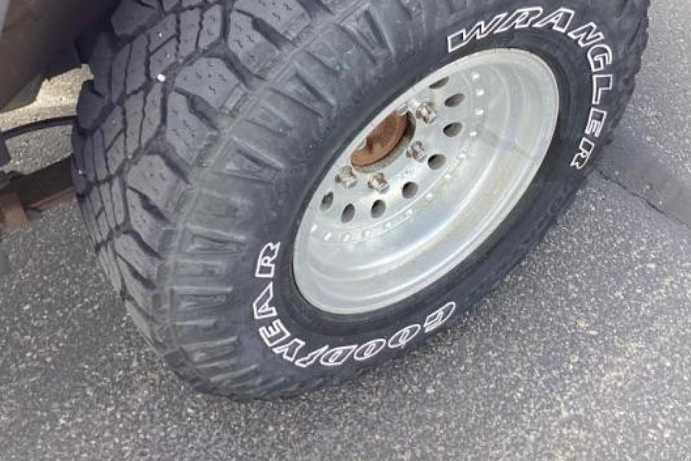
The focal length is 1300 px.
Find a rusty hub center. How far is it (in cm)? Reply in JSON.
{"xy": [381, 141], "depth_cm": 161.2}
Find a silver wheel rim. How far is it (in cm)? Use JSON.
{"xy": [428, 184], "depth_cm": 168.3}
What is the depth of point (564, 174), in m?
1.69
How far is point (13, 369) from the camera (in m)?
1.71
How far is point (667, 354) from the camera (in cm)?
173.6
